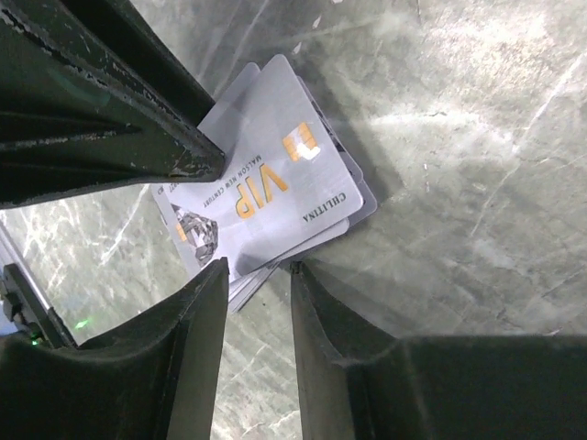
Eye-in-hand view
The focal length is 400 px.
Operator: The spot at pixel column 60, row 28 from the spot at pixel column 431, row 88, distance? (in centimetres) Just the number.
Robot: 9.4
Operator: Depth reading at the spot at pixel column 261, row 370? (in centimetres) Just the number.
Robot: 18.2
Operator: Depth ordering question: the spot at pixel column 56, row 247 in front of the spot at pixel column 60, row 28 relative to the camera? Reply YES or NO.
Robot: NO.
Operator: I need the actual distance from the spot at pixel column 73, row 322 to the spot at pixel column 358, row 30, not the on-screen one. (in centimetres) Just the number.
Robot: 32.6
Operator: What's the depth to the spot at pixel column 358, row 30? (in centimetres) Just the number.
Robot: 11.8
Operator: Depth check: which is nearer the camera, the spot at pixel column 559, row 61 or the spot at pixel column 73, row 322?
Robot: spot at pixel column 559, row 61
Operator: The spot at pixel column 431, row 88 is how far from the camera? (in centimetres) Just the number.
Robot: 11.0
